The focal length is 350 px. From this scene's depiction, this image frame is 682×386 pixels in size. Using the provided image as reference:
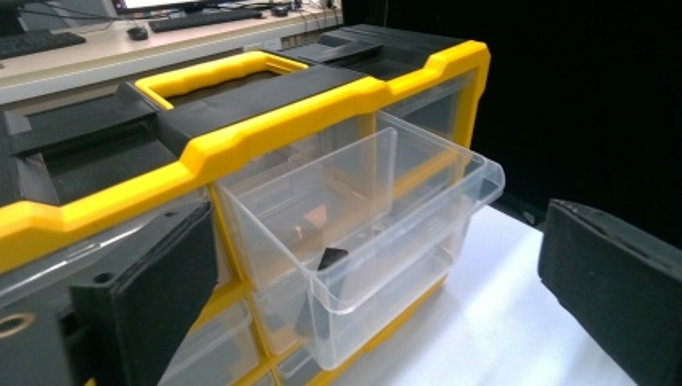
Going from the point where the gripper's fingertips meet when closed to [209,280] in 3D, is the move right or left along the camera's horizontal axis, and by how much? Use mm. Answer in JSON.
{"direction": "left", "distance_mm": 44}

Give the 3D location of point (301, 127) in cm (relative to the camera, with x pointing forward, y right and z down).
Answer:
(19.9, -2.3, -3.7)

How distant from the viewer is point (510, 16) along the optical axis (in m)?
0.958

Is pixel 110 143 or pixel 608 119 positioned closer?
pixel 110 143

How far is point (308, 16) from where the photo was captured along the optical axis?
4.612 ft

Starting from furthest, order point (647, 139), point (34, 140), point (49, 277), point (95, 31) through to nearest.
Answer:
1. point (95, 31)
2. point (647, 139)
3. point (34, 140)
4. point (49, 277)

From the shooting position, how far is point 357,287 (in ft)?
0.431

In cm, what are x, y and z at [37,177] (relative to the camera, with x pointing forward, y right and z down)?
(15.6, -13.7, -0.7)

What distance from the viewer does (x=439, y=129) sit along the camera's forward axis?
0.320 m

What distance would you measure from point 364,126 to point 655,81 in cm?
93.1

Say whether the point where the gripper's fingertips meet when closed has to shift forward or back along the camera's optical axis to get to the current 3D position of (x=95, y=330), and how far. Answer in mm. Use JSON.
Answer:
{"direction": "back", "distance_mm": 56}

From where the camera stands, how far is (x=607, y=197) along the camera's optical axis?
100.6cm

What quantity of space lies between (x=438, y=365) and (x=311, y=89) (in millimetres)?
336

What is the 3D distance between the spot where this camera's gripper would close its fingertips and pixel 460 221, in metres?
0.072

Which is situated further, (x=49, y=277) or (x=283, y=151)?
(x=283, y=151)

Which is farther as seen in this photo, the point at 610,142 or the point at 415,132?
the point at 610,142

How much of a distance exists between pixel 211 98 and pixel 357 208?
0.395ft

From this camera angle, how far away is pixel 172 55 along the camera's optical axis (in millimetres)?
1126

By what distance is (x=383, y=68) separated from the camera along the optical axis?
0.897 ft

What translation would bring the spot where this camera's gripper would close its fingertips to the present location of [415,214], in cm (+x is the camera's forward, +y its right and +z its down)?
(3.6, 2.2, 0.2)

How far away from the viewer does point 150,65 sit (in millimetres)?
1092

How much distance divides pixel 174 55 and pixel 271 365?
1141 mm

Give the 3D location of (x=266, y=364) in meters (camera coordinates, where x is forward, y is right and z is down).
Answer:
(0.276, -0.060, 0.136)

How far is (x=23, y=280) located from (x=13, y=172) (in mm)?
51

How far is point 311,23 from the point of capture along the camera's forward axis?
1.404 meters

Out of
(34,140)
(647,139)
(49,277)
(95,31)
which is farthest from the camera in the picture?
(95,31)

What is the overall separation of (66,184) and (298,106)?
117mm
